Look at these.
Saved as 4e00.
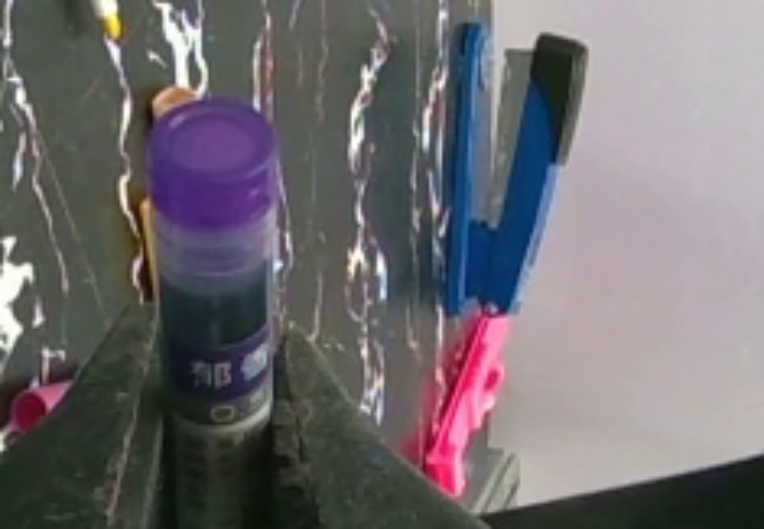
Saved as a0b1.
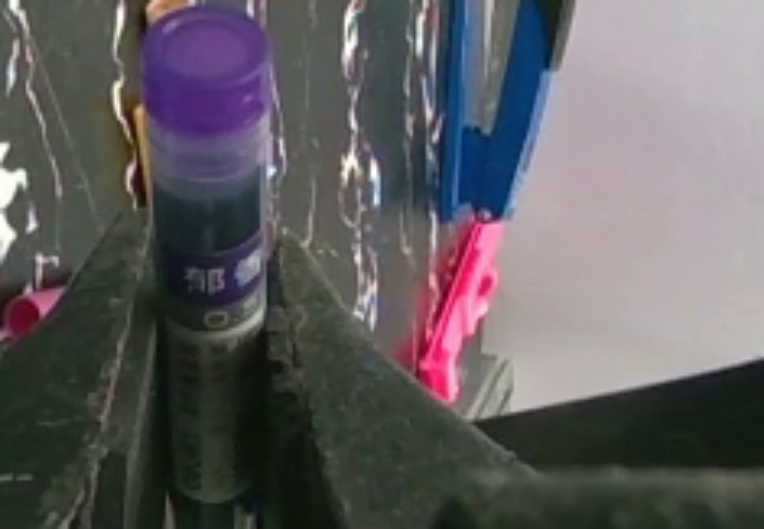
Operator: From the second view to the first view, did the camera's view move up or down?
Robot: Up
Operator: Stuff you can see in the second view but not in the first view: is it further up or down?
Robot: Down
